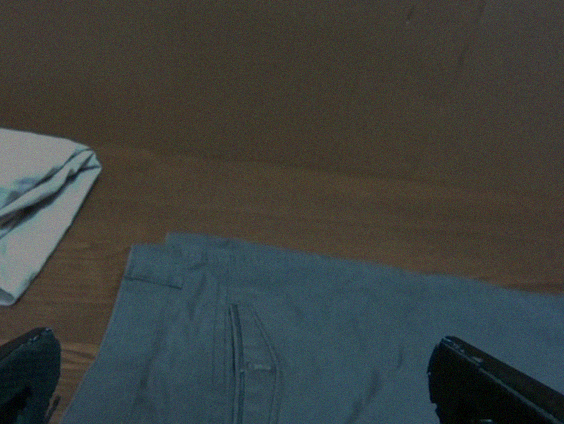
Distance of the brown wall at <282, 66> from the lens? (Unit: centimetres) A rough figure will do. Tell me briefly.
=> 55cm from the camera.
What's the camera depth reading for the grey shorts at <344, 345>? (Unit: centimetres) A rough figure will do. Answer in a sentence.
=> That's 33cm.
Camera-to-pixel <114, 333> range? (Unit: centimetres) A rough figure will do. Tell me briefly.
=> Roughly 28cm.
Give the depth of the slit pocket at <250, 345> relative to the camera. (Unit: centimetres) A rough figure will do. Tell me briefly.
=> Close to 30cm.
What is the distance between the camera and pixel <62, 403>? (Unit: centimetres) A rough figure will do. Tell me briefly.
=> Estimated at 23cm.
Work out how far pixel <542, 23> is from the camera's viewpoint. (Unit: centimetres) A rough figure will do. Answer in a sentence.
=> The depth is 57cm.
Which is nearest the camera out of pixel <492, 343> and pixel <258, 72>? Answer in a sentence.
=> Pixel <492, 343> is the nearer one.
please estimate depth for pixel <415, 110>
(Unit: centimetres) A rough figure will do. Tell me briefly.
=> Maybe 61cm.
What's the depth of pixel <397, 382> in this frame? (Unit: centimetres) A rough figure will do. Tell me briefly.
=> Roughly 31cm from the viewpoint.
